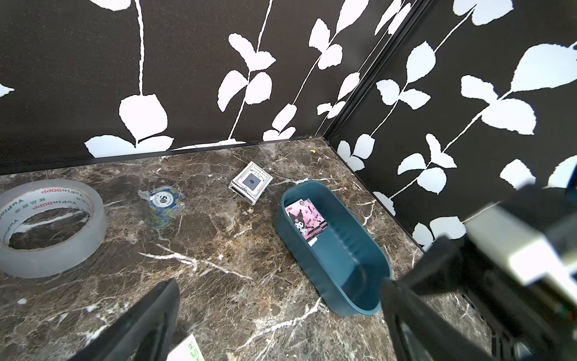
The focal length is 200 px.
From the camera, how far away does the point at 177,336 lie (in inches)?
9.86

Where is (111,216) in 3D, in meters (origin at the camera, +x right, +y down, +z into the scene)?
(-0.254, 0.058, 0.299)

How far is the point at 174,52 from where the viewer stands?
0.322 metres

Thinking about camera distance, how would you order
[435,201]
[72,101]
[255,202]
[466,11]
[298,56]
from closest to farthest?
[72,101] < [255,202] < [298,56] < [466,11] < [435,201]

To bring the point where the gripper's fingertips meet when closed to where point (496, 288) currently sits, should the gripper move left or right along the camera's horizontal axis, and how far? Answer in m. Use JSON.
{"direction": "right", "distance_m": 0.172}

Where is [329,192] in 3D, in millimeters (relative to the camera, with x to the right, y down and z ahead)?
(109, 39, 479)

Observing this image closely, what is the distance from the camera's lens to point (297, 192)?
1.435 feet

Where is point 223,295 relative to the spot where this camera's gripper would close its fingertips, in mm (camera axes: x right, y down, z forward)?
(-90, 117, 207)

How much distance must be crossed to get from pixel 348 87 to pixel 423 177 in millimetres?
378

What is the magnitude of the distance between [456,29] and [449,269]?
2.126 feet

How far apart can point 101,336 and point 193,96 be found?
1.324ft

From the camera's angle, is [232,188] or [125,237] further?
[232,188]

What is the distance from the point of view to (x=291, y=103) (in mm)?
587

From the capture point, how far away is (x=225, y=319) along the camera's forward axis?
284 millimetres

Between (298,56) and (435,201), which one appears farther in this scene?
(435,201)

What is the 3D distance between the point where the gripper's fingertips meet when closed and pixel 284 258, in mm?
307

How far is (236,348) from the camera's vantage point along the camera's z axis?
269 millimetres

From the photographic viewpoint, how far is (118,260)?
10.67 inches

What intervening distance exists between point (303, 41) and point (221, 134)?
280 millimetres

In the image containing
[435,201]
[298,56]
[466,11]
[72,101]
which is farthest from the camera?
[435,201]

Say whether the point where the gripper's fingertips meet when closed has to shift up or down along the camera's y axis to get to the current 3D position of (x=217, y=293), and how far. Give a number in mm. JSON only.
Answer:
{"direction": "down", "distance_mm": 114}

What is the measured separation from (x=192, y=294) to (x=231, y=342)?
0.260 ft

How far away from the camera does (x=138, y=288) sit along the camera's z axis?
0.262 m

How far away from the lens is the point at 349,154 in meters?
0.830

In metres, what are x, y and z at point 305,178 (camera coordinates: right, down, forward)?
(0.063, 0.008, 0.585)

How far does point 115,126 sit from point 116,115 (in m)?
0.024

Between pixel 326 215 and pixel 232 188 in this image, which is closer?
pixel 232 188
